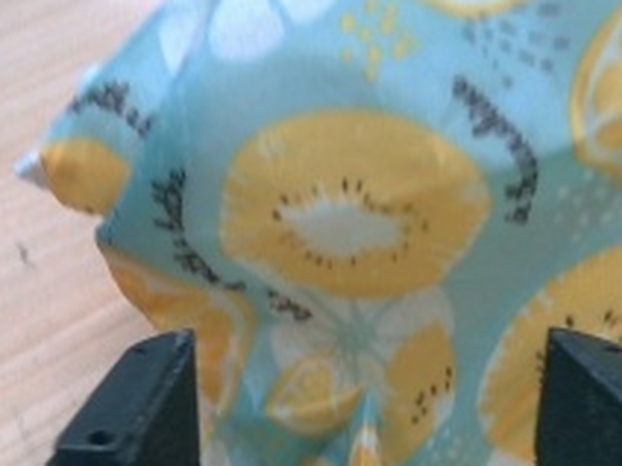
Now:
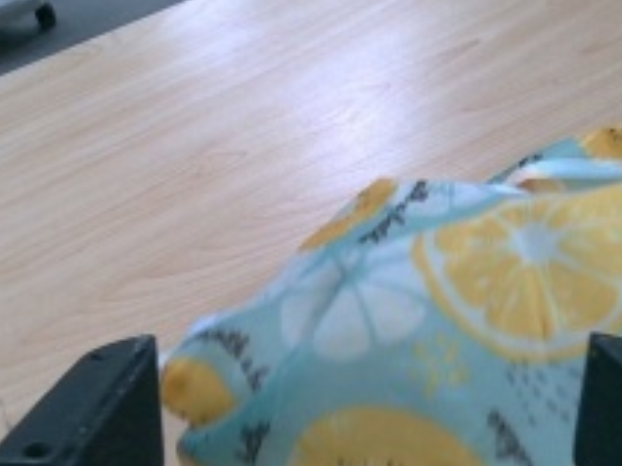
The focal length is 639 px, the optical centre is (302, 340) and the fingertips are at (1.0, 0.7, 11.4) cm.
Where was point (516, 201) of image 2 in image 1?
out of view
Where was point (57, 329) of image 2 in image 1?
[15, 152]
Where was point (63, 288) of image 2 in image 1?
[25, 115]
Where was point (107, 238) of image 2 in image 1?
[74, 70]
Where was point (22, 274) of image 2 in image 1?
out of view
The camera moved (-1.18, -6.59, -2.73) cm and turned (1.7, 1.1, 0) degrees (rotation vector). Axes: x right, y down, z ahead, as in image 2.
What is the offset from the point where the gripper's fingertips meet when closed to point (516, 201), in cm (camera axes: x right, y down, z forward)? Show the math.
Same point in image 1: out of view, so can't triangulate
Estimated depth ≈ 15.6 cm
Right of the camera = (x − centre x) × depth ÷ focal length = (516 − 302) × 15.6 ÷ 639 = 5.2 cm
Down from the camera = (y − centre y) × depth ÷ focal length = (201 − 340) × 15.6 ÷ 639 = -3.4 cm
From the fingertips = (right, down, depth) − fingertips = (5.2, -3.4, 15.6) − (1.0, 0.7, 11.4) = (4.2, -4.1, 4.2) cm
Between the fingers? no
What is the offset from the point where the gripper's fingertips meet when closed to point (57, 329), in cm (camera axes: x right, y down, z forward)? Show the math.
Same point in image 1: (15, 152)
Lens distortion: small
With the camera's turn undone = (15, 152) rotated by (-1.7, -1.1, 0) degrees = (3, 171)
Parallax in y = 171 − 329 = -158 px
Pixels from centre = 171 − 340 = -169 px
Depth = (focal length × move down − pixels from centre × move ahead) ÷ parallax = (639 × (-6.59) − (-169) × (-2.73)) ÷ (-158) = (-4211.01 − 461.37) ÷ (-158) = -4672.38 ÷ (-158) = 29.6 cm
Right of the camera = (x − centre x) × depth ÷ focal length = (57 − 302) × 29.6 ÷ 639 = -11.3 cm
Down from the camera = (y − centre y) × depth ÷ focal length = (329 − 340) × 29.6 ÷ 639 = -0.5 cm
From the fingertips = (right, down, depth) − fingertips = (-11.3, -0.5, 29.6) − (1.0, 0.7, 11.4) = (-12.3, -1.2, 18.2) cm
Between the fingers? no
